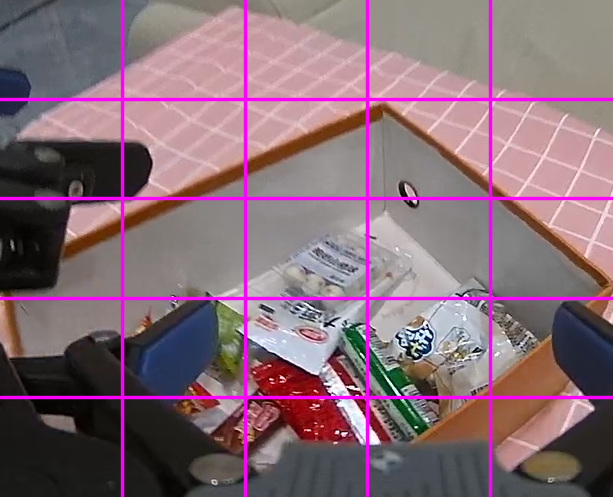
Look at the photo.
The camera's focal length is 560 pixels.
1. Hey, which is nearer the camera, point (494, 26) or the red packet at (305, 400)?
red packet at (305, 400)
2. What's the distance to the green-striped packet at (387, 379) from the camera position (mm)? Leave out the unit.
310
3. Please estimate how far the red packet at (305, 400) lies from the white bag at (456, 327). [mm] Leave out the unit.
102
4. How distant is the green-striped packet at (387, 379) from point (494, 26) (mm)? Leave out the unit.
548
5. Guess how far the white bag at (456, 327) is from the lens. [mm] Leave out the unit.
336
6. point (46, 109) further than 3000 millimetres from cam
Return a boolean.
false
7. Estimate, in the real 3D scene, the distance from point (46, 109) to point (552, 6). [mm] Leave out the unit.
1309
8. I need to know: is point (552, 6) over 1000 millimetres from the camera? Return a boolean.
false
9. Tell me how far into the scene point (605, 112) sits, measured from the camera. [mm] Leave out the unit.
535
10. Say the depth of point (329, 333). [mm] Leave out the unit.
361
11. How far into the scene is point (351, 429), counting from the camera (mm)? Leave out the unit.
317
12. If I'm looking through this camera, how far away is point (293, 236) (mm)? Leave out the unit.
434
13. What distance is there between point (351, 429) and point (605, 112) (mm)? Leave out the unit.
444
